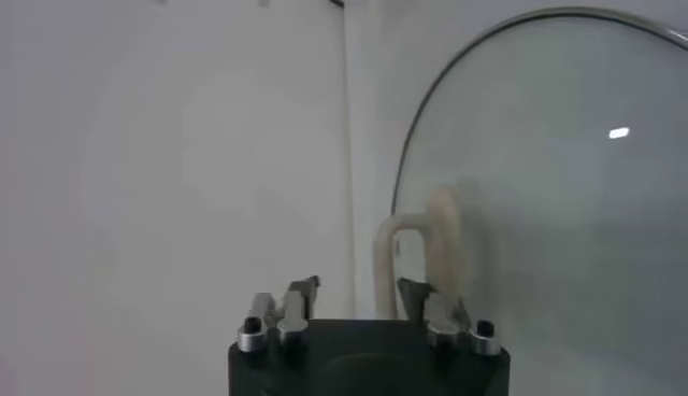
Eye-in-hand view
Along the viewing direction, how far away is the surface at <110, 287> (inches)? I'd estimate 17.3 in.
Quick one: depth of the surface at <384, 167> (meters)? About 0.374 m from the camera.
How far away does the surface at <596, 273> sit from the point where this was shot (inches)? Around 6.0 in.
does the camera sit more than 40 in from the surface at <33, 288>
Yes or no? no
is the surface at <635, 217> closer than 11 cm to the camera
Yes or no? no
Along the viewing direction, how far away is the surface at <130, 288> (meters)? About 0.445 m.
